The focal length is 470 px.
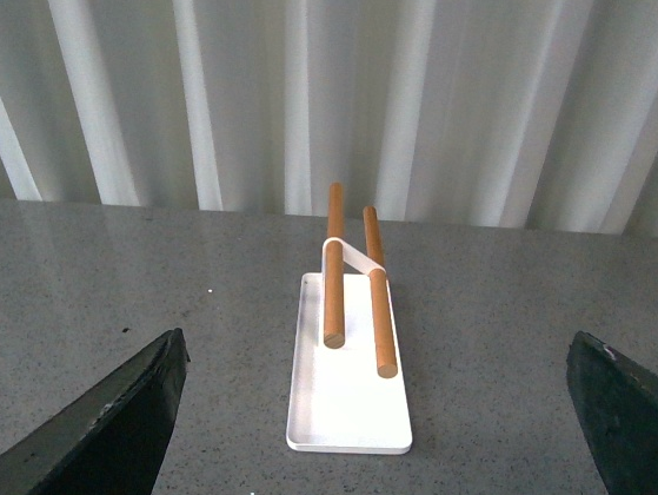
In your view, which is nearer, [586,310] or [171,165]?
[586,310]

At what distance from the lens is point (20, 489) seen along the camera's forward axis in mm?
58

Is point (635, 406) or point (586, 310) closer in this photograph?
point (635, 406)

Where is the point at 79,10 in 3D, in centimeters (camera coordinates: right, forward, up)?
(-31.9, 59.7, 30.3)

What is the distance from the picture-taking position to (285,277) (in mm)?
607

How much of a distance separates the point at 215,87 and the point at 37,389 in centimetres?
43.0

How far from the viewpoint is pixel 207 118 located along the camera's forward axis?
670mm

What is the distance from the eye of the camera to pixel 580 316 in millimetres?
561

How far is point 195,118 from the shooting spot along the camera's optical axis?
67.7cm

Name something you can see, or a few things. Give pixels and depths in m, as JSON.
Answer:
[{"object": "desktop", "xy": [106, 292], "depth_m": 0.567}]

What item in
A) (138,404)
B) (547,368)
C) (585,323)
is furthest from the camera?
(585,323)

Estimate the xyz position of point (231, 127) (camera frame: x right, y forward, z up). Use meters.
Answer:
(-0.144, 0.695, 0.176)

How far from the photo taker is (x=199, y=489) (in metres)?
0.357

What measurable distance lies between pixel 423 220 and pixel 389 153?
13.5cm

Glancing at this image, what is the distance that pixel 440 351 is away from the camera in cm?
49.8

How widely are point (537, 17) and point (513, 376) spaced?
17.46 inches

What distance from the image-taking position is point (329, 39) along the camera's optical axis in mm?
611

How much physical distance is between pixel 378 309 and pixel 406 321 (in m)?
0.174
